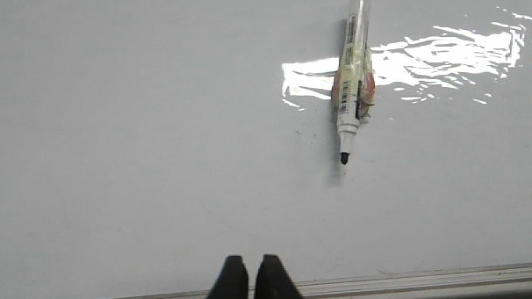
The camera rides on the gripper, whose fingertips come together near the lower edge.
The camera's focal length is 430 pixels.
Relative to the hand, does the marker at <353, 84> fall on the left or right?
Right, as far as I can tell.
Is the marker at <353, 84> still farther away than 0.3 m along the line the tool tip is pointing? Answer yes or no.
No
